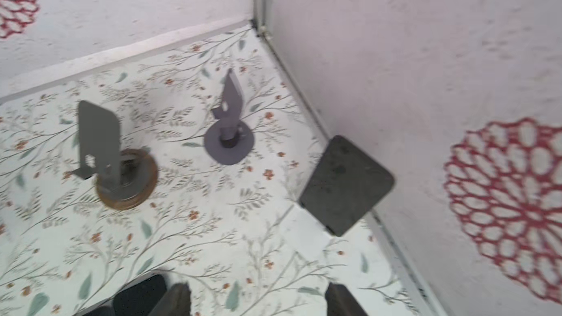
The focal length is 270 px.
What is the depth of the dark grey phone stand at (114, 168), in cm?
35.3
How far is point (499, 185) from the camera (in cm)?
26.4
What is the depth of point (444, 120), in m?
0.298
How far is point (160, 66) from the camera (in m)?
0.535
